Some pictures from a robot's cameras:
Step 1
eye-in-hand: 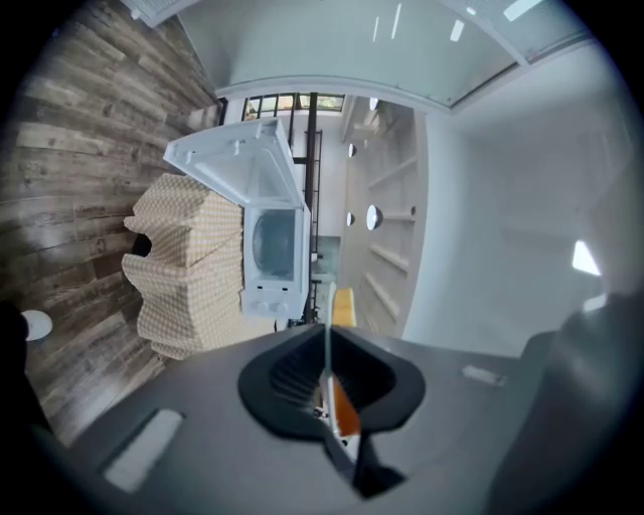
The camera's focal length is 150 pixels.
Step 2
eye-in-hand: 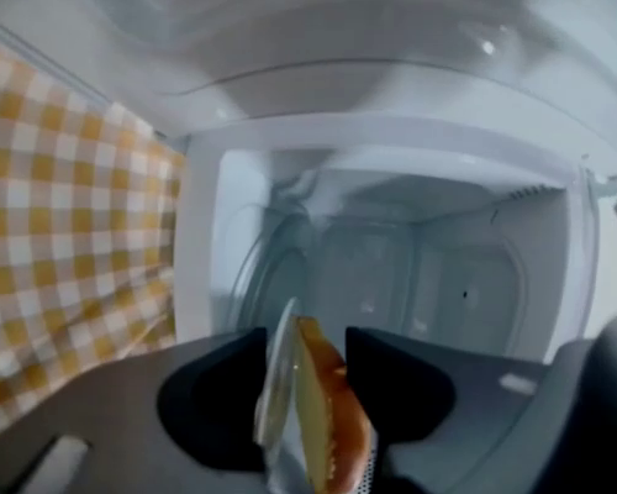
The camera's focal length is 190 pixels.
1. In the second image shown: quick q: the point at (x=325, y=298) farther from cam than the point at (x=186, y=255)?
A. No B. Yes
B. Yes
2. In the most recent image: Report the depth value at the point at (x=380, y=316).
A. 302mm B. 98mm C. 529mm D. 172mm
A. 302mm
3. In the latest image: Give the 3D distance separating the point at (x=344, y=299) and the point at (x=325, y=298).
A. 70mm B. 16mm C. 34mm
C. 34mm
